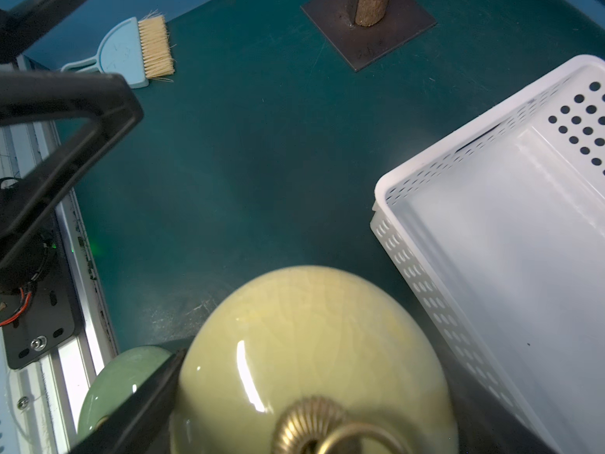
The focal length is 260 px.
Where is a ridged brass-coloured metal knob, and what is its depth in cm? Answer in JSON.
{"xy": [308, 432], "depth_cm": 6.4}
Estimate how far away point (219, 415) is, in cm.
7.0
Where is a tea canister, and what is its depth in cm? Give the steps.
Pixel: (288, 341)
Edges: (182, 365), (441, 365)
Apparent size = 441 - 182 = 259 px
True size ≈ 7.7 cm
Distance = focal length × true size / apparent size = 260 × 7.7 / 259 = 7.7 cm
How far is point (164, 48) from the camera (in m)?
0.388
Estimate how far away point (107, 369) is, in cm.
18.8
